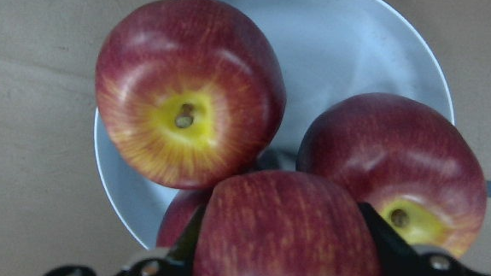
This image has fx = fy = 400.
How far should the hand move laterally to line up with the apple located at (189, 89)? Measure in cm. A rough figure will do. Digits only. Positive means right.
-3

How far should the hand move laterally to line up with the plate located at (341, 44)? Measure in cm. A rough figure will do. Digits only. Count right as positive.
3

In the wrist image, what vertical offset does the plate have from the end effector's pointing axis? Measure in cm. A rough figure will do. Digits only. Count up as positive.
7

How big a vertical shift, in the gripper frame, aims the gripper at the apple located at (189, 89)? Measure in cm. A rough figure will do. Digits only. Positive means up.
6

What is the depth value of the plate? Measure in cm. A rough figure will do. Digits only.
20

